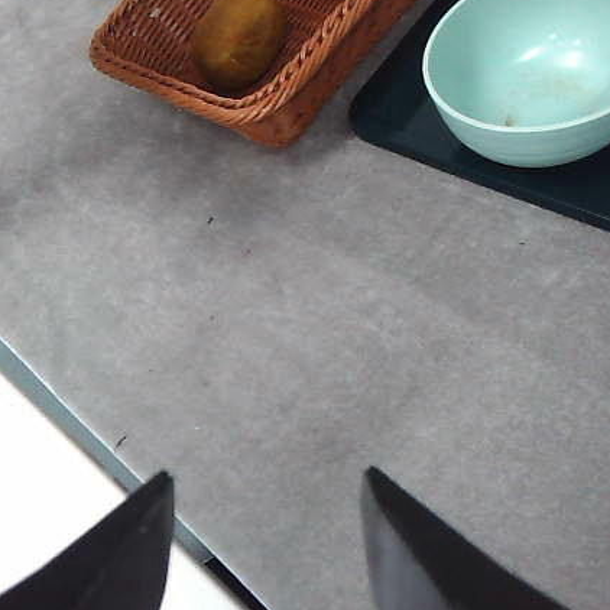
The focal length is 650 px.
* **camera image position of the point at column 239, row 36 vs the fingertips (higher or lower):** higher
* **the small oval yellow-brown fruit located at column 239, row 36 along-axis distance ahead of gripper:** 374 mm
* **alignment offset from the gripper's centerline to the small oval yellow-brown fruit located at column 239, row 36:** left: 17 mm, up: 100 mm
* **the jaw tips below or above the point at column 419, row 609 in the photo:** above
